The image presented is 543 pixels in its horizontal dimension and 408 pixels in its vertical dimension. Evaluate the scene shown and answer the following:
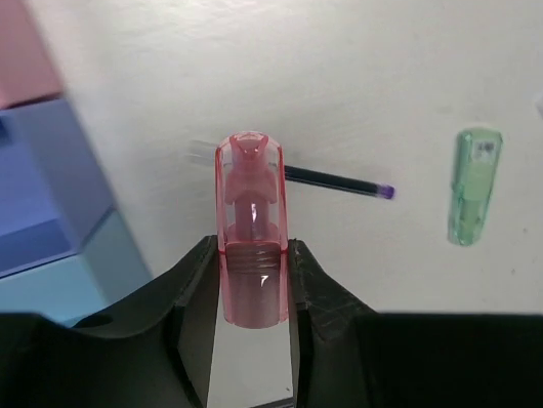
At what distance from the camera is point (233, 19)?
0.771 feet

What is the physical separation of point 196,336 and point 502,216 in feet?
0.919

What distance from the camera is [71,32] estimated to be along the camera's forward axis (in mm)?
229

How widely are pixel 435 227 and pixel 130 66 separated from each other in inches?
9.25

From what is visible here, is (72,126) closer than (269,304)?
No

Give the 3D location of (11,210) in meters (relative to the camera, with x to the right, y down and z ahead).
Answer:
(-0.169, 0.004, 0.258)

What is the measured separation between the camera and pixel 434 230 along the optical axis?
0.297 meters

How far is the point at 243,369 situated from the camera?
326 mm

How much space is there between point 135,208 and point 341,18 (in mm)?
178

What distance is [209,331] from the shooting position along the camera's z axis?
0.113 metres

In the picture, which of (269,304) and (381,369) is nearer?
(381,369)

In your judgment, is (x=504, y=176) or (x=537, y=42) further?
(x=504, y=176)

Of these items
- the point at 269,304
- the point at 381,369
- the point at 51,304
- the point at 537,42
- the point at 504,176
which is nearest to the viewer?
the point at 381,369

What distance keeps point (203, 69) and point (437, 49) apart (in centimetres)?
14.7

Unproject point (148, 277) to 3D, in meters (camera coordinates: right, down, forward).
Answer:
(-0.087, 0.052, 0.283)

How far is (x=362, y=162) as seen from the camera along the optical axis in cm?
27.3

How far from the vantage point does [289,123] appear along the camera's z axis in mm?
259

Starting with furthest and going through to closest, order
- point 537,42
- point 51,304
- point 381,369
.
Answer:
point 537,42 > point 51,304 > point 381,369

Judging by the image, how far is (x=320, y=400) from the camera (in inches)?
2.43

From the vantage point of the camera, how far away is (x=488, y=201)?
0.926 feet

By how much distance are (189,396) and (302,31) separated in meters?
0.215

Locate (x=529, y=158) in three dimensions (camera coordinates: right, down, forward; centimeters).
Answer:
(18.3, -3.2, 28.4)

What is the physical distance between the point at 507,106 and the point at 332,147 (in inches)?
4.79
